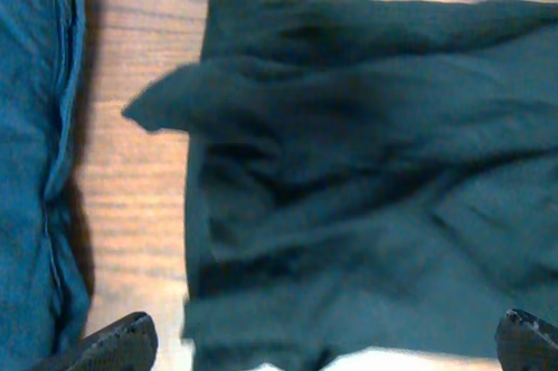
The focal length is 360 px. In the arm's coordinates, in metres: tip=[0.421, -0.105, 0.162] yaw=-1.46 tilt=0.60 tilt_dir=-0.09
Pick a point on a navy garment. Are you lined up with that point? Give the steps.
Navy garment: pixel (28, 301)
Going straight down, the gripper lands at: (296, 279)
Gap right in the image: about -0.153 m
Gap up in the image: about -0.010 m
Image right, in the arm's axes = (cos(yaw), sin(yaw)) = (cos(-1.46), sin(-1.46)) = (0.111, -0.994)
Image up, in the arm's axes = (-sin(yaw), cos(yaw)) = (0.994, 0.111)
Move = gap right * image right + gap up * image up = -0.153 * (0.111, -0.994) + (-0.010) * (0.994, 0.111) = (-0.027, 0.151) m
Goal = tip + move = (0.421, -0.105) + (-0.027, 0.151) = (0.394, 0.046) m
Distance to move = sqrt((-0.027)^2 + 0.151^2) = 0.153 m
Lined up (within 0.02 m)? 0.153 >= 0.02, so no
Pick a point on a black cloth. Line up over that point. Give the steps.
Black cloth: pixel (435, 178)
Going straight down, the gripper lands at: (296, 279)
Gap right in the image: about 0.102 m
Gap up in the image: about 0.073 m
Image right, in the arm's axes = (cos(yaw), sin(yaw)) = (cos(-1.46), sin(-1.46)) = (0.111, -0.994)
Image up, in the arm's axes = (-sin(yaw), cos(yaw)) = (0.994, 0.111)
Move = gap right * image right + gap up * image up = 0.102 * (0.111, -0.994) + 0.073 * (0.994, 0.111) = (0.084, -0.093) m
Goal = tip + move = (0.421, -0.105) + (0.084, -0.093) = (0.505, -0.198) m
Distance to move = sqrt(0.084^2 + (-0.093)^2) = 0.125 m
Lined up already (within 0.02 m)? 0.125 >= 0.02, so no
